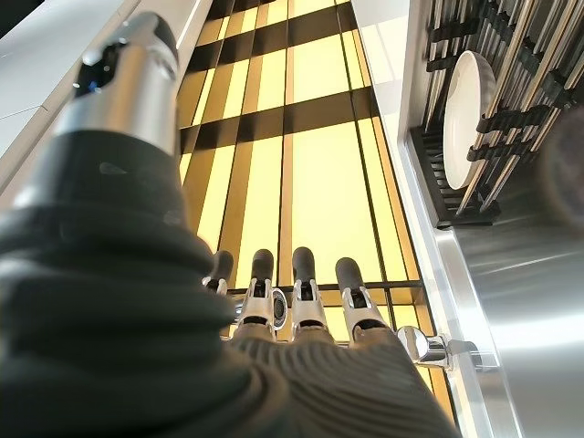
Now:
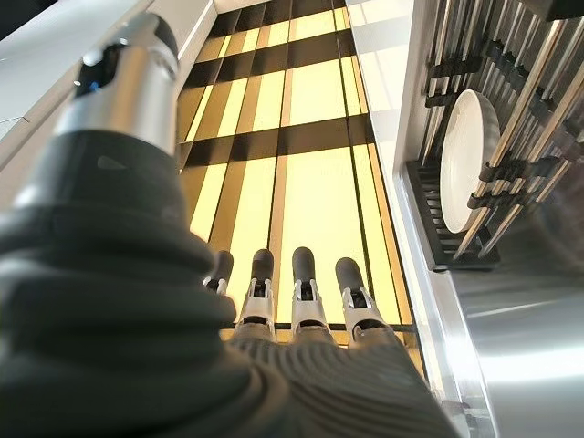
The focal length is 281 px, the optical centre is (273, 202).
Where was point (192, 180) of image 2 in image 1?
[201, 164]
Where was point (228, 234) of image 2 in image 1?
[240, 214]
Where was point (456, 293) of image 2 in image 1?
[460, 247]
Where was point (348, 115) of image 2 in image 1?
[351, 89]
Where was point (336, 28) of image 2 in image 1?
[335, 2]
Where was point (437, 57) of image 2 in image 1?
[436, 22]
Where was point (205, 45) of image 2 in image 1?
[204, 28]
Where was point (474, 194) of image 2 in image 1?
[472, 147]
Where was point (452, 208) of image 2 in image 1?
[453, 166]
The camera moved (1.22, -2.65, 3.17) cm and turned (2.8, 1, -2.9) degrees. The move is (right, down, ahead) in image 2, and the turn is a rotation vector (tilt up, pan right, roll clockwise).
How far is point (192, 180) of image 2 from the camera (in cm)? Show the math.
Same point in image 1: (201, 164)
Lens distortion: small
Corrected for the turn = (201, 164) rotated by (-2.8, -1, 2.9) degrees = (198, 174)
Shift in x = 198 - 192 = 6 px, too small to triangulate
Depth by eye: about 94.8 cm
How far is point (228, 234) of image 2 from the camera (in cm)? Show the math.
Same point in image 1: (240, 214)
Lens distortion: small
Corrected for the turn = (240, 214) rotated by (-2.8, -1, 2.9) degrees = (234, 226)
Shift in y = 226 - 234 = -8 px, too small to triangulate
Depth by eye: about 77.2 cm
